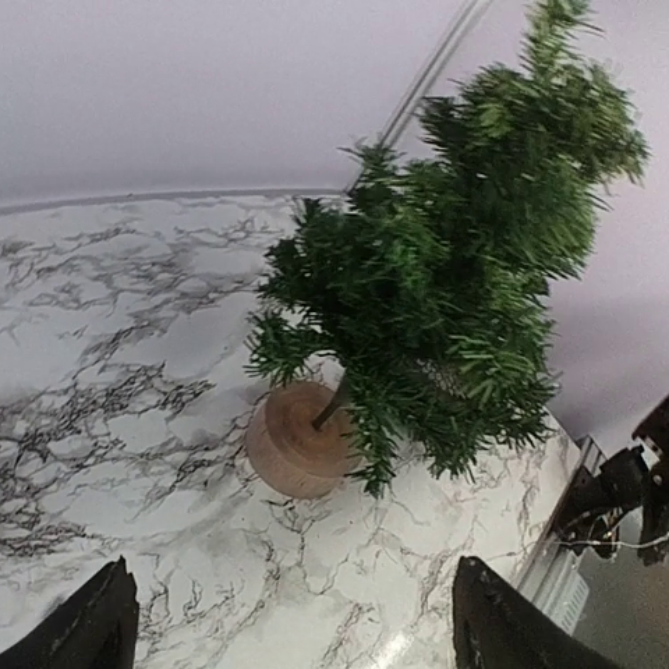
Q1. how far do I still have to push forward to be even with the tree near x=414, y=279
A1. around 6.7 inches

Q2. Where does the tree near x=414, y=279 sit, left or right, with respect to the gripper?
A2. right

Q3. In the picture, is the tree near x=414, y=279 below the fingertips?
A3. no

